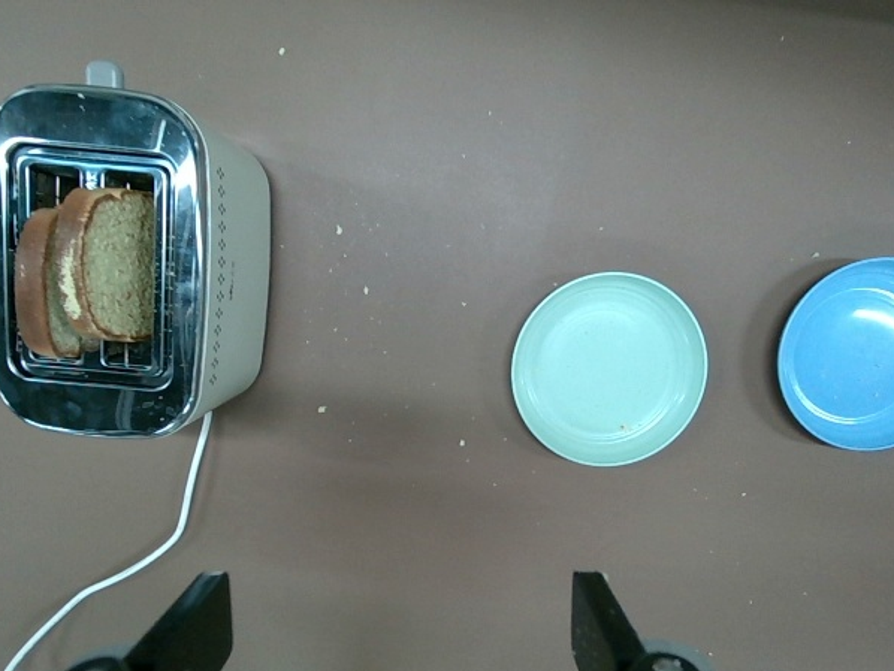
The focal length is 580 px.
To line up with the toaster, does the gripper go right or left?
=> Left.
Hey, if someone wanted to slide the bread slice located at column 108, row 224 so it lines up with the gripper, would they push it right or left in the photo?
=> Right.
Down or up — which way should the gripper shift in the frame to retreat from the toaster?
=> Down.
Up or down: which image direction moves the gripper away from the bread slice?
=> Down.
